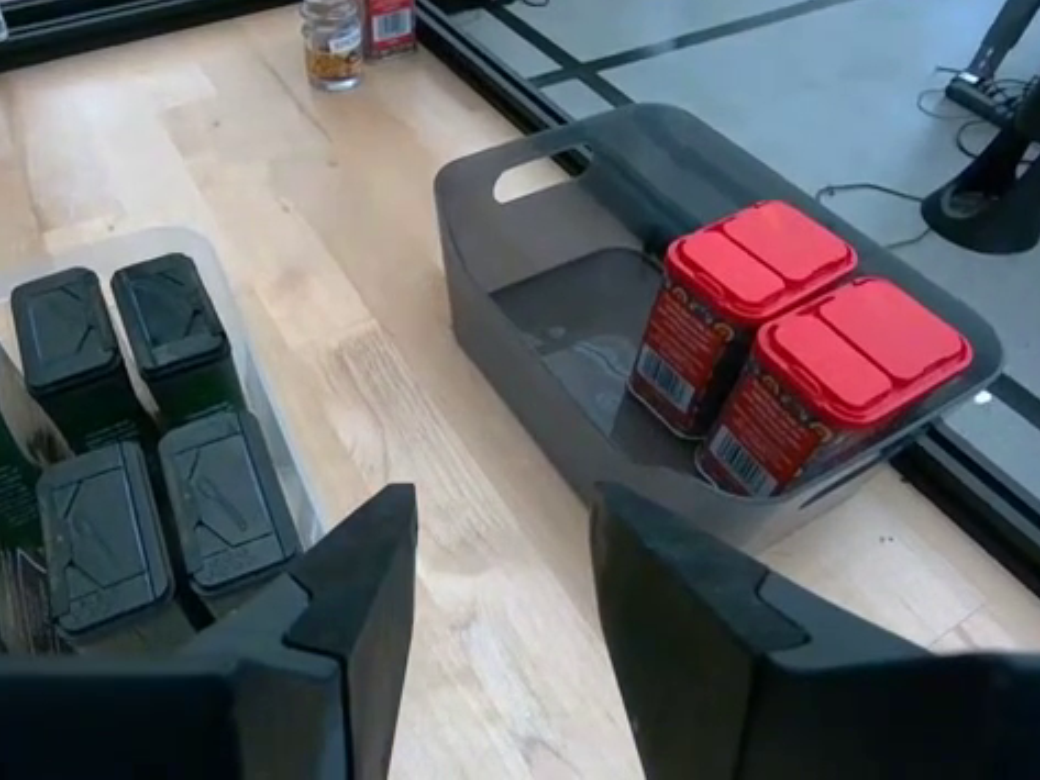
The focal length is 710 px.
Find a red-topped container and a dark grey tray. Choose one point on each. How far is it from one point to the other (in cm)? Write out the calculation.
Red-topped container: pixel (761, 260), depth ≈ 26.8 cm
Dark grey tray: pixel (550, 273), depth ≈ 38.5 cm
Offset across the image ≈ 6.2 cm
Depth offset = 38.5 - 26.8 = 11.7 cm
Straight-line distance = sqrt(offset across the image^2 + depth offset^2) = sqrt(6.2^2 + 11.7^2) = 13.2 cm
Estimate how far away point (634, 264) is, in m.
0.394
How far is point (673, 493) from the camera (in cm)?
23.3
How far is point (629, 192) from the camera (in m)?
0.383
